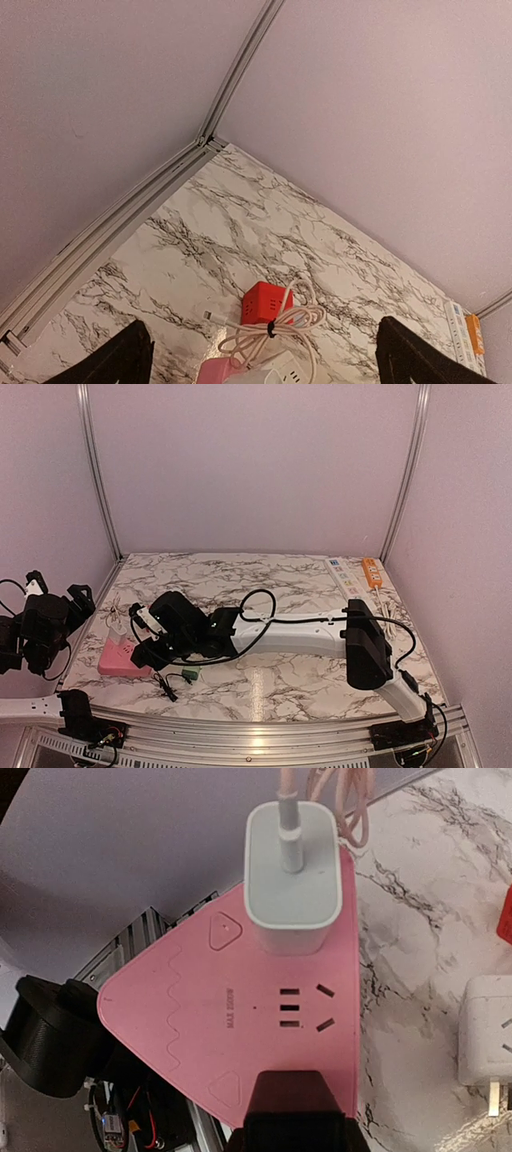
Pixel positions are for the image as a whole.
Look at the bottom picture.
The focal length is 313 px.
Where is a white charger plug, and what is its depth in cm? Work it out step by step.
Location: (292, 877)
Edge pixels: (244, 863), (340, 863)
Size in pixels = 340 - 244 = 96 px
Actual size: about 2.7 cm
Distance = focal length * actual size / size in pixels = 313 * 2.7 / 96 = 8.8 cm
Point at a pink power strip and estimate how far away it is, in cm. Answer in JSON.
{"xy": [181, 1030], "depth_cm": 12.1}
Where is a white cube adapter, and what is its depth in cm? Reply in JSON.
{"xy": [506, 1030], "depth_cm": 13.4}
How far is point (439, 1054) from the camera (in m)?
0.195
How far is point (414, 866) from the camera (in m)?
0.264
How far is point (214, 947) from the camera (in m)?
0.124
